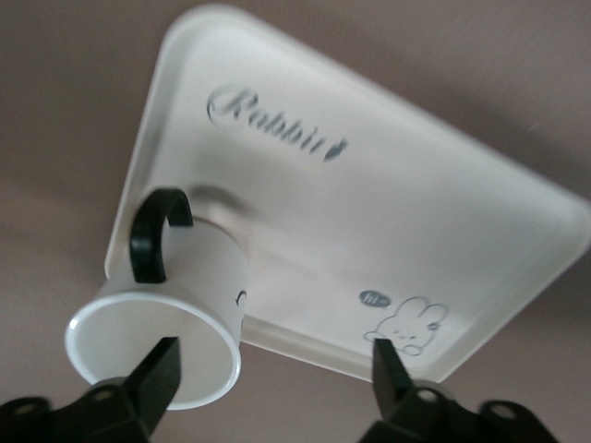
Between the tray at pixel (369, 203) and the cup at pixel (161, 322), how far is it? I'd say 165 mm.
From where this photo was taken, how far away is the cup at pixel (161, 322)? Depth: 245 mm.
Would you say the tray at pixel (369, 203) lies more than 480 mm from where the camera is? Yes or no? No.
